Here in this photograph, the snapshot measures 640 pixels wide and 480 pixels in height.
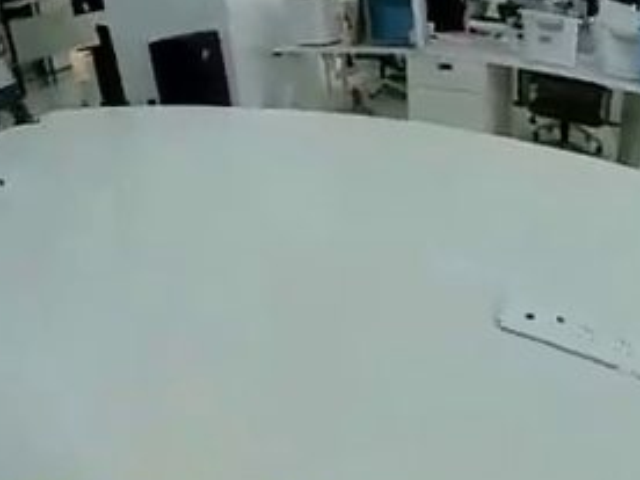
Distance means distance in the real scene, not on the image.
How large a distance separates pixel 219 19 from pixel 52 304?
8.398ft

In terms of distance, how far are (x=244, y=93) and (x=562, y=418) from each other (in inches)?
108.50

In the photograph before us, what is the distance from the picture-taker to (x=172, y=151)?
94.4 cm

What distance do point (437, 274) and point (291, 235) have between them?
184 mm

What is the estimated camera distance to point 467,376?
376mm

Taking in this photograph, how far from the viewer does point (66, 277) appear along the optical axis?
52.5 cm

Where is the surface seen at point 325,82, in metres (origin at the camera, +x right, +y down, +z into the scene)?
(0.089, -1.173, 3.563)

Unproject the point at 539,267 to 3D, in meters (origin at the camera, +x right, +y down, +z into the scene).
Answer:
(0.250, 0.024, 0.515)

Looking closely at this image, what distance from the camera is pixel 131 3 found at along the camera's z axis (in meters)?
2.816

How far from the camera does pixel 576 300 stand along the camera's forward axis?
459 millimetres

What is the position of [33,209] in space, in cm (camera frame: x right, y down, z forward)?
(-48.0, -6.1, 73.1)

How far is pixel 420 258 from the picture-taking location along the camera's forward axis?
0.536 m

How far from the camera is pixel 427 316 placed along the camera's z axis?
447mm

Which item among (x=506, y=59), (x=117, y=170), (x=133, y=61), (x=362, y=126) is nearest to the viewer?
(x=117, y=170)

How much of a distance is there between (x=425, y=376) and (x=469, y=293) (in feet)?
0.428

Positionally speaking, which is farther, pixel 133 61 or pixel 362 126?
pixel 133 61

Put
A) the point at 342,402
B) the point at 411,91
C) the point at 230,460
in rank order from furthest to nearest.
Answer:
the point at 411,91
the point at 342,402
the point at 230,460

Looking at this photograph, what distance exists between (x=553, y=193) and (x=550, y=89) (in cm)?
263.6

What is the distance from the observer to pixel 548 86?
9.405ft

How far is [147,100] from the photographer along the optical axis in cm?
316.1

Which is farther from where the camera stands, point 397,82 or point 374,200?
point 397,82

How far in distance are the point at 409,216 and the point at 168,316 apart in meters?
0.333

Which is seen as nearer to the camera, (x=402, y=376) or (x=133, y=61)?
(x=402, y=376)
